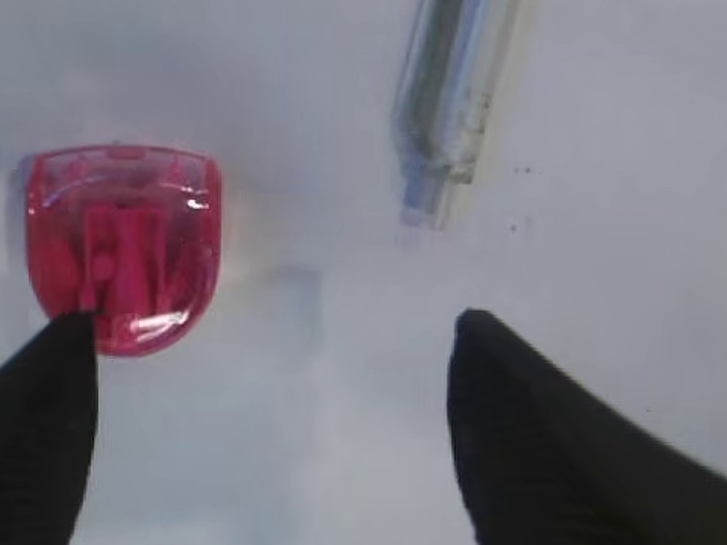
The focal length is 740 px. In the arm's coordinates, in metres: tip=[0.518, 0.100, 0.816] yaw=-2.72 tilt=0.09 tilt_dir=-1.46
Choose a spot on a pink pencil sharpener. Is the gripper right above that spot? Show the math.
Pink pencil sharpener: pixel (121, 246)
Where the gripper would land: (267, 266)
Offset right in the image ≈ -0.028 m
Offset up in the image ≈ 0.010 m
Image right, in the arm's axes = (cos(yaw), sin(yaw)) = (cos(-2.72), sin(-2.72)) = (-0.912, -0.409)
Image up, in the arm's axes = (-sin(yaw), cos(yaw)) = (0.409, -0.912)
Move = offset right × image right + offset up × image up = -0.028 × (-0.912, -0.409) + 0.010 × (0.409, -0.912) = (0.030, 0.002) m
Goal = tip + move = (0.518, 0.100) + (0.030, 0.002) = (0.548, 0.102) m
Distance to move = √(0.030² + 0.002²) = 0.030 m
Lined up (within 0.02 m)? 0.030 ≥ 0.02, so no
